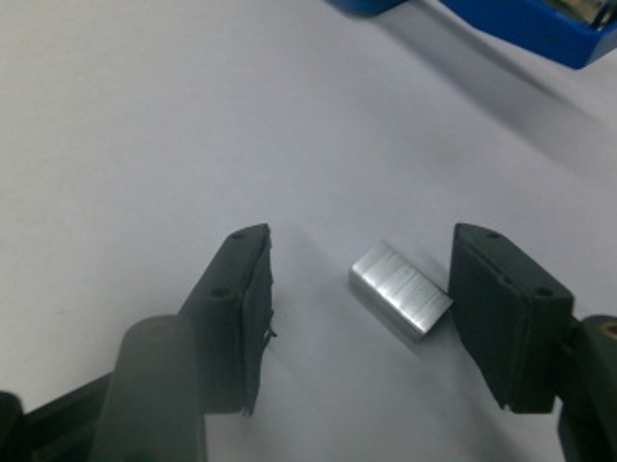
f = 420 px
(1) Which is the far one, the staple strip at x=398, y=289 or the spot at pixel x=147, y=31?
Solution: spot at pixel x=147, y=31
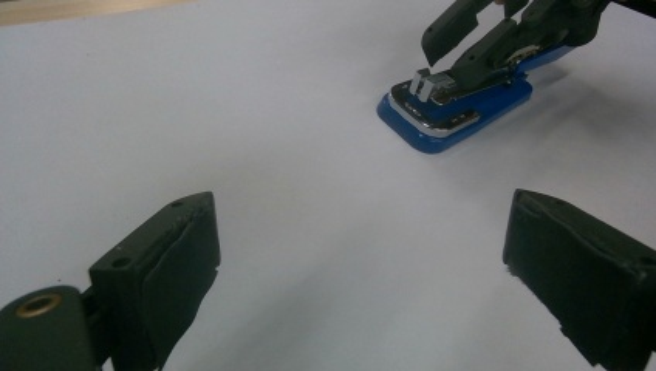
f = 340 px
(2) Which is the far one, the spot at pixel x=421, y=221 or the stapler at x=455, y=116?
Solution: stapler at x=455, y=116
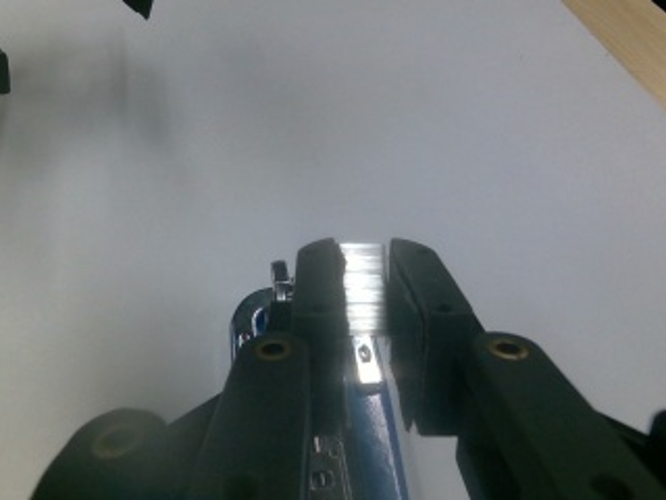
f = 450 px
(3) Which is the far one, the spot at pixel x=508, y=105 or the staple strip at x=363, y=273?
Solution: spot at pixel x=508, y=105
